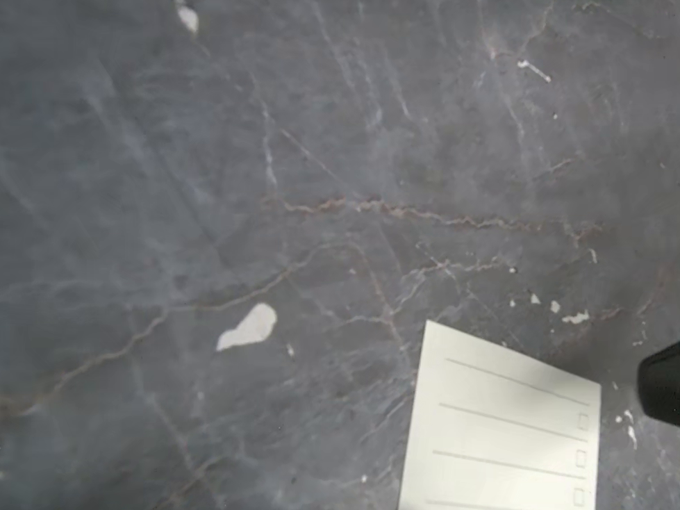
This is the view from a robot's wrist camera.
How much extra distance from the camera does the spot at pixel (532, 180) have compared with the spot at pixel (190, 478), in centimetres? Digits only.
5.5

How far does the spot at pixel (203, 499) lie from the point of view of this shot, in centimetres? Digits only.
7.9

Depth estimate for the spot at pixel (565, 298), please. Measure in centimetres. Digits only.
13.1

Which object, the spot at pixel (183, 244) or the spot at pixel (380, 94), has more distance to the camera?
spot at pixel (380, 94)

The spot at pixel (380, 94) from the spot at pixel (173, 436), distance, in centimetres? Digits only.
8.0

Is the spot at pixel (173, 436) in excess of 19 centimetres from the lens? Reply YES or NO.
NO

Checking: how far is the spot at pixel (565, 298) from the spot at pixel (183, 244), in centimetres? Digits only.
10.5

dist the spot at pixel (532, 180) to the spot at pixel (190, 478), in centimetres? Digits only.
11.3

